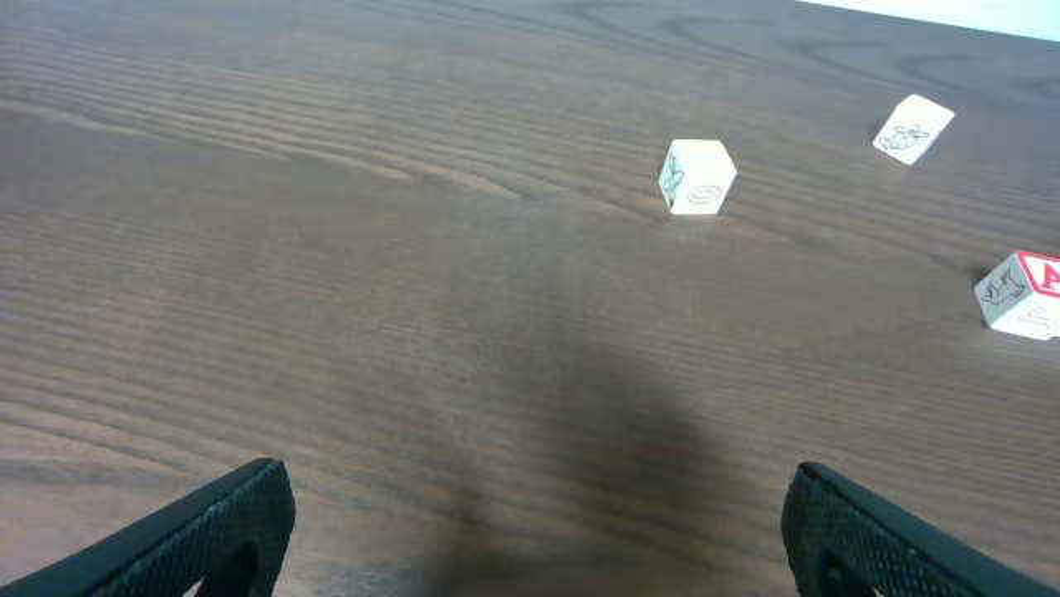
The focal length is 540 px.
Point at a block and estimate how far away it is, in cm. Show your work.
Position in the image: (698, 176)
Opposite edges: (660, 176), (734, 176)
Span in pixels = 734 − 660 = 74 px
Real span ≈ 4.2 cm
Depth = focal length × real span / span in pixels = 540 × 4.2 / 74 = 30.6 cm
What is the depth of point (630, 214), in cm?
30.9
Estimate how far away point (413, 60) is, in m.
0.388
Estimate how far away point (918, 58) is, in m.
0.462
